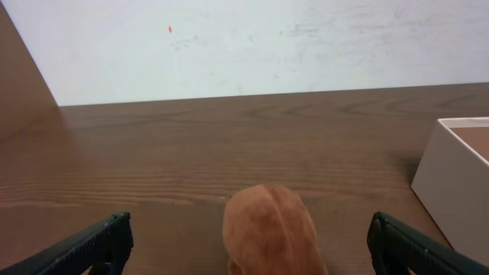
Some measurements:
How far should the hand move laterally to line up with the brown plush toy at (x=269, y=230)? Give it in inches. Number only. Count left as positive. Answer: -0.7
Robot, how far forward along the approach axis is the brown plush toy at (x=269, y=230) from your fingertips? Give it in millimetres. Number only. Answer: 73
